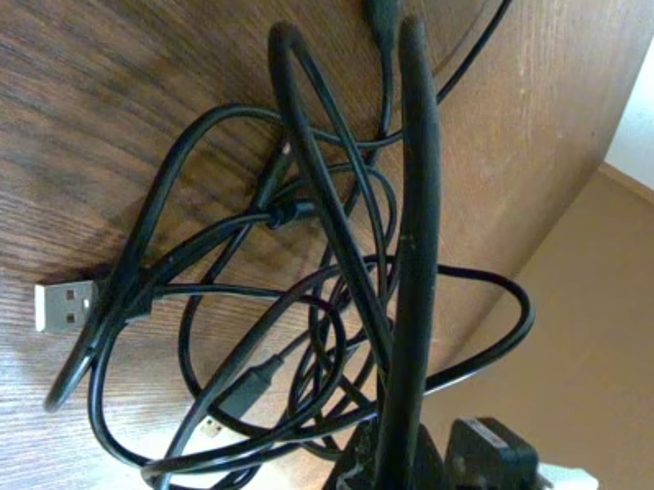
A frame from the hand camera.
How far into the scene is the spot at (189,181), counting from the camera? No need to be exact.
approximately 16 centimetres
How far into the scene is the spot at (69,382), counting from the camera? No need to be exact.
approximately 17 centimetres
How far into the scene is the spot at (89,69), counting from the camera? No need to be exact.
approximately 12 centimetres
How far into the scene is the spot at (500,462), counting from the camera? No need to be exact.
approximately 23 centimetres
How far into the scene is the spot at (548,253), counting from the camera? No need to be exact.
approximately 92 centimetres
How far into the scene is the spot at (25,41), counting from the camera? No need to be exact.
approximately 11 centimetres
